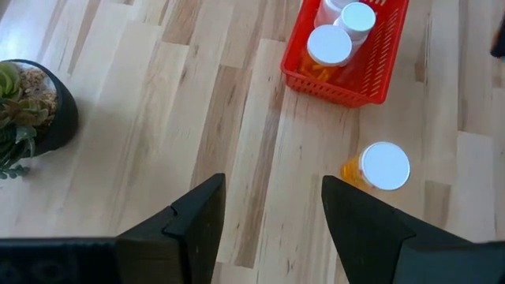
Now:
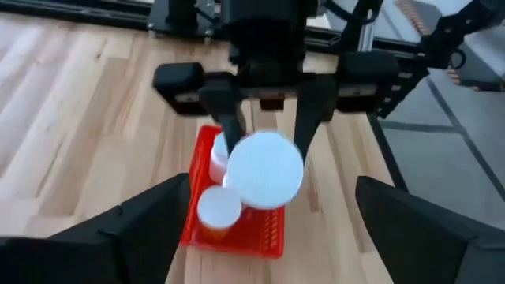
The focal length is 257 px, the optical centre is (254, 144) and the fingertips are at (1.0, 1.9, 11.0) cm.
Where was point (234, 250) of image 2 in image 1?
[336, 88]
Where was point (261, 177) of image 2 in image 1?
out of view
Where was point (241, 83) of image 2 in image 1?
out of view
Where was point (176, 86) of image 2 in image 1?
out of view
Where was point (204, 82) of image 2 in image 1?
out of view
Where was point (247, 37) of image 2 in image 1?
out of view
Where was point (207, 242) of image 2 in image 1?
[312, 74]
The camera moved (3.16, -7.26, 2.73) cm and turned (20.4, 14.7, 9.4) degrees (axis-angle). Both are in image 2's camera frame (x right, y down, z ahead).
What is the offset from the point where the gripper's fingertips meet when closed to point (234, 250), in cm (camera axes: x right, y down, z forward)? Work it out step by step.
Match in image 1: (336, 88)
Lens distortion: small
With the camera's turn undone = (336, 88) rotated by (-20.4, -14.7, -9.4) degrees = (264, 174)
Disparity in y = 174 - 250 = -76 px
Pixels from centre = 174 - 144 = 30 px
Depth = (focal length * move down - pixels from centre * move ahead) / disparity = (257 * (-7.26) - 30 * 2.73) / (-76) = (-1865.82 - 81.9) / (-76) = -1947.72 / (-76) = 25.6 cm
Right of the camera = (x - centre x) * depth / focal length = (234 - 254) * 25.6 / 257 = -2.0 cm
Down from the camera = (y - centre y) * depth / focal length = (250 - 144) * 25.6 / 257 = 10.6 cm
From the fingertips = (right, down, depth) - fingertips = (-2.0, 10.6, 25.6) - (1.0, 1.9, 11.0) = (-3.0, 8.7, 14.6) cm
Between the fingers? no
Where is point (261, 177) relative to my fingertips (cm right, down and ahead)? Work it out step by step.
Match in image 1: out of view, so can't triangulate
Estimated depth: about 14.8 cm
Right of the camera = (x - centre x) * depth / focal length = (261 - 254) * 14.8 / 257 = 0.4 cm
Down from the camera = (y - centre y) * depth / focal length = (177 - 144) * 14.8 / 257 = 1.9 cm
From the fingertips = (right, down, depth) - fingertips = (0.4, 1.9, 14.8) - (1.0, 1.9, 11.0) = (-0.6, 0.0, 3.8) cm
Between the fingers? no
